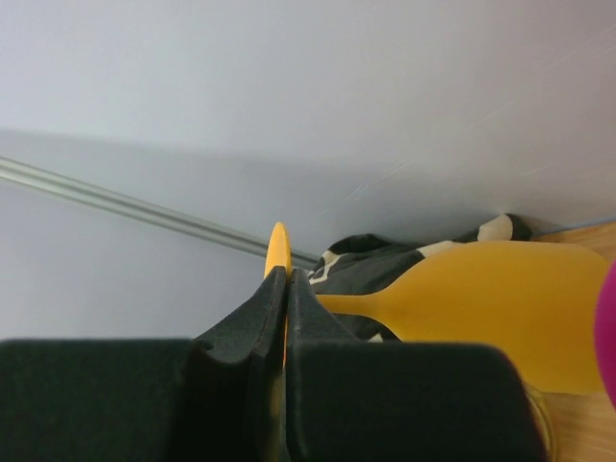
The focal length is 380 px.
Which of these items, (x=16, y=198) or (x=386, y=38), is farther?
(x=16, y=198)

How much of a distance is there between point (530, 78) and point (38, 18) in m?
0.385

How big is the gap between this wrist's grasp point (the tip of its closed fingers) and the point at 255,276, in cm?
64.2

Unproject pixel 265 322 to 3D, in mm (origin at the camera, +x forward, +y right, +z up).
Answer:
(89, -10, -22)

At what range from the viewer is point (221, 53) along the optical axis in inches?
11.75

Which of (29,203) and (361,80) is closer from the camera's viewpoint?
(361,80)

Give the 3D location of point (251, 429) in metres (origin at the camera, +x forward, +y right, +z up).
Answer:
(0.060, -0.009, -0.033)

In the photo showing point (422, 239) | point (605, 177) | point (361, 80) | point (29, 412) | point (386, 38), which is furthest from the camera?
point (422, 239)

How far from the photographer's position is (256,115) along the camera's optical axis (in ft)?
1.205

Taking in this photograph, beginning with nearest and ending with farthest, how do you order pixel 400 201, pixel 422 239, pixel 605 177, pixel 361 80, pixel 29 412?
pixel 29 412 → pixel 361 80 → pixel 605 177 → pixel 400 201 → pixel 422 239

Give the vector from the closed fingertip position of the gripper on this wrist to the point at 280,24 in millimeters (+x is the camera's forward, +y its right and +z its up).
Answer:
(112, -11, 163)

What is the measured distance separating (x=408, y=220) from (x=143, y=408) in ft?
1.746

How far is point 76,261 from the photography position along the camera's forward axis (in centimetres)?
64.9

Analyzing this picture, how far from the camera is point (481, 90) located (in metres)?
0.282

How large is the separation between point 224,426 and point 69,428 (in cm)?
2.3

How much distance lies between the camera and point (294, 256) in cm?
80.1

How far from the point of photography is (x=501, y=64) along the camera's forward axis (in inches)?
10.05

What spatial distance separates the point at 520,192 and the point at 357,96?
0.222m

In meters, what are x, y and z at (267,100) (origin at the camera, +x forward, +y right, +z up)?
(0.343, -0.035, 0.117)

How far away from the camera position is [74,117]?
44.4 cm

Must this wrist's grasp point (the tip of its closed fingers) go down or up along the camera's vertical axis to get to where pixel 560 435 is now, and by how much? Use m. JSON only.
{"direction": "down", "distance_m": 0.202}

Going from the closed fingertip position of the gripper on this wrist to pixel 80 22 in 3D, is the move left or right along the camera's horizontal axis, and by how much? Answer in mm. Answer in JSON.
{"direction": "left", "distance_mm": 174}

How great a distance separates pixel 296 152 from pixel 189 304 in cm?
43.0

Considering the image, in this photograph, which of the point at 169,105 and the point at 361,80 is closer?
the point at 361,80

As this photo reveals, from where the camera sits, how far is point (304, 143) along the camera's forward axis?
15.72 inches

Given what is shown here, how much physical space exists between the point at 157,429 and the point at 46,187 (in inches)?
29.98

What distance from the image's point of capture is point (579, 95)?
268mm
